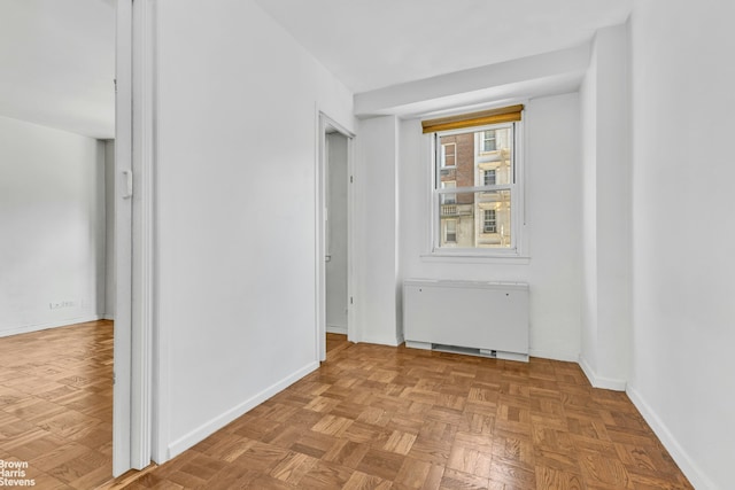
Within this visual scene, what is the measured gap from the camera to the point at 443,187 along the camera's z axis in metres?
3.91

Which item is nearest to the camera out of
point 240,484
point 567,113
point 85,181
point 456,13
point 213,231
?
point 240,484

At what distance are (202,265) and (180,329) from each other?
36 centimetres

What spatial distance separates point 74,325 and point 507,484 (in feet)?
18.2

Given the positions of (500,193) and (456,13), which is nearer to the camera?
(456,13)

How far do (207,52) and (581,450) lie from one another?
2.97m

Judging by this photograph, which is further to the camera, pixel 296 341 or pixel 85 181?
pixel 85 181

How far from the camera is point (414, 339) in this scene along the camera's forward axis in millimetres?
3699

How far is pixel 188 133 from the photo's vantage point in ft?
6.25

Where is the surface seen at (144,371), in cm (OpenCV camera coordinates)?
(-107, 60, 169)

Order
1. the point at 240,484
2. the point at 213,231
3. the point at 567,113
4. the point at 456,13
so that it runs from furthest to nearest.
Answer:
the point at 567,113, the point at 456,13, the point at 213,231, the point at 240,484

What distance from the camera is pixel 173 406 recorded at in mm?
1801

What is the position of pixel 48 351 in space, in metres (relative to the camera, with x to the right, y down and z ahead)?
(-3.18, 1.07, 3.54)

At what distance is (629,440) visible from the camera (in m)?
1.94

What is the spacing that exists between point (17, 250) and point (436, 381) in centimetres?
517

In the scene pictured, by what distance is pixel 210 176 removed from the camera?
204 centimetres

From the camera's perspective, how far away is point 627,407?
7.59 feet

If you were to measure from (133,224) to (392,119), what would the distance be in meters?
2.84

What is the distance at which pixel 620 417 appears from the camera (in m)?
2.20

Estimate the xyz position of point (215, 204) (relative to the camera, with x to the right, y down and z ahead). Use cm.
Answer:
(-89, -23, 207)

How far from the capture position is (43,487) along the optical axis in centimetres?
155

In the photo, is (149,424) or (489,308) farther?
(489,308)

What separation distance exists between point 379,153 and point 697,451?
10.8 ft
